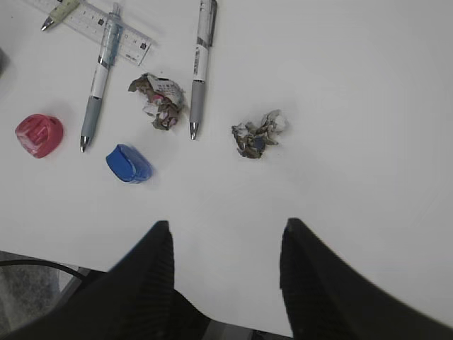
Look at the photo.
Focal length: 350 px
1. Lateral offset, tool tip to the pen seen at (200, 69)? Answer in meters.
left by 0.018m
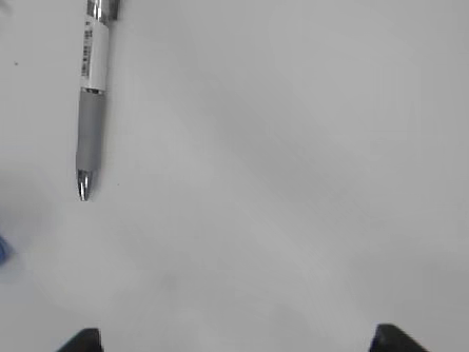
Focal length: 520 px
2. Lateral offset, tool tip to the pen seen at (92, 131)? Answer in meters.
left by 0.067m
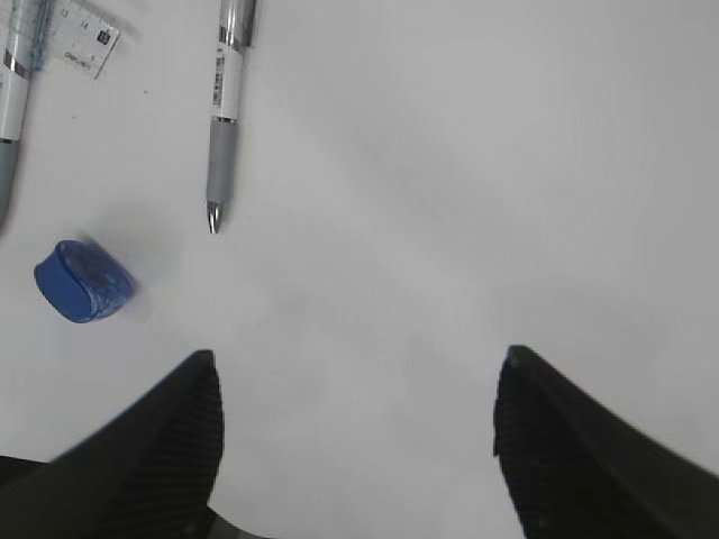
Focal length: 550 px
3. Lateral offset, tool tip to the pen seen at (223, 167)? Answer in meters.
left by 0.061m
